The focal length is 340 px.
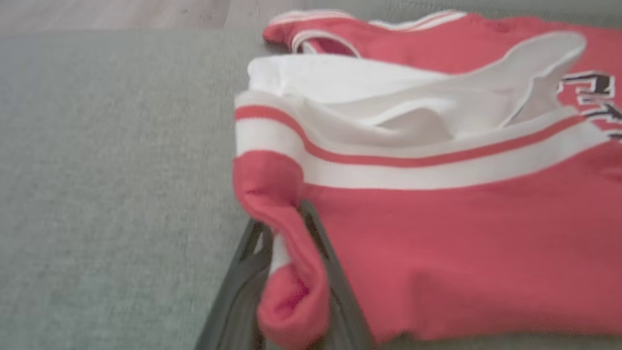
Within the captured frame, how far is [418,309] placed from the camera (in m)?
0.091

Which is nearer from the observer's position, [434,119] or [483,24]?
[434,119]

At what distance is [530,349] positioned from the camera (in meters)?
0.096

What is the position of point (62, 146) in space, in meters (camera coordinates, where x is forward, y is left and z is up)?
(0.139, 0.110, 0.013)

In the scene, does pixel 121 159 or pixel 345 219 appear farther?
pixel 121 159

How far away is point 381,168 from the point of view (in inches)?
4.58

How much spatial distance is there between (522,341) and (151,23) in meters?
1.189

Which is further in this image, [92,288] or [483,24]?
[483,24]

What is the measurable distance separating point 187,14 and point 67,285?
1195 mm

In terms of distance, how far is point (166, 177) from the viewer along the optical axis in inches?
5.09

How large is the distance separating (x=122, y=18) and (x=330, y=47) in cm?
114.6

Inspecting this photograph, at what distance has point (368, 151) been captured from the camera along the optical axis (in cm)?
11.8

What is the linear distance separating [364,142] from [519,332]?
7.3 centimetres

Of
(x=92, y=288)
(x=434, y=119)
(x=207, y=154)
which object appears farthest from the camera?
(x=207, y=154)

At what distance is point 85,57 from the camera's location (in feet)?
0.670

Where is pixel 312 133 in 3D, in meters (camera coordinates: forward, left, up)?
(0.116, 0.000, 0.014)

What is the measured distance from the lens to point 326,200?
109 mm

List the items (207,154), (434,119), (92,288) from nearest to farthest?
(92,288)
(434,119)
(207,154)

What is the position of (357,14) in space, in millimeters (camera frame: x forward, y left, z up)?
(463, -62, 218)

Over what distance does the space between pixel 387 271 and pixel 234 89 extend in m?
0.127

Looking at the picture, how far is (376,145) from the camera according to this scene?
0.119 meters

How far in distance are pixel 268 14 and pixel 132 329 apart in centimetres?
118.9

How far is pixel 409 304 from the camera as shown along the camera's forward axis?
0.088 meters
